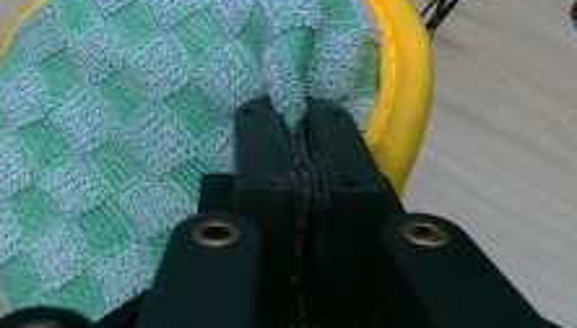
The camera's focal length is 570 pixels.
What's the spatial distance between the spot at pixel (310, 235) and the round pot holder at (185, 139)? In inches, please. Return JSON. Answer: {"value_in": 1.9}
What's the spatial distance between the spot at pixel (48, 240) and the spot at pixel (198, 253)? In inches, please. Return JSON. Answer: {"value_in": 3.0}
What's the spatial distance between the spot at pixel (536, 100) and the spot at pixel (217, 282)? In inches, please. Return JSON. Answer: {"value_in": 12.0}
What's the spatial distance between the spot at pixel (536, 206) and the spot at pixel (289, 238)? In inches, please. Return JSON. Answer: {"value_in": 9.6}
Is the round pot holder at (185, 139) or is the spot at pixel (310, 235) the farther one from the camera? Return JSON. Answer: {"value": "round pot holder at (185, 139)"}
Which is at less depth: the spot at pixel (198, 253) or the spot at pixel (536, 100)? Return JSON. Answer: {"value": "spot at pixel (198, 253)"}
